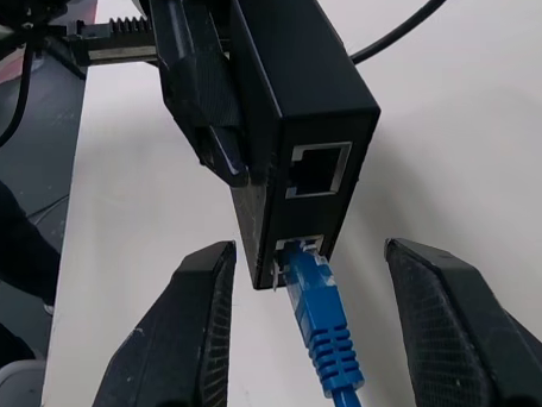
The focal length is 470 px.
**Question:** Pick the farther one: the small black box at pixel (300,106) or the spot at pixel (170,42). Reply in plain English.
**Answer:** Between the small black box at pixel (300,106) and the spot at pixel (170,42), the greater distance from the camera belongs to the spot at pixel (170,42).

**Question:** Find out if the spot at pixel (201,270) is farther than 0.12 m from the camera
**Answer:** No

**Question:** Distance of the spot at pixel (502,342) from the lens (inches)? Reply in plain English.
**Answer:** The spot at pixel (502,342) is at a depth of 2.5 in.

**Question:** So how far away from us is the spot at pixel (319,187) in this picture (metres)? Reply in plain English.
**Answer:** Along the camera's viewing axis, the spot at pixel (319,187) is 0.101 m out.

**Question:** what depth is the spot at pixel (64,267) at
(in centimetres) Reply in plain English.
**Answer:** The distance from the camera to the spot at pixel (64,267) is 25.6 cm.

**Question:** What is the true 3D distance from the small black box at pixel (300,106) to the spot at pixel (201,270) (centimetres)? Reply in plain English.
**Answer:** A string stretched from the small black box at pixel (300,106) to the spot at pixel (201,270) would measure 3.5 cm.

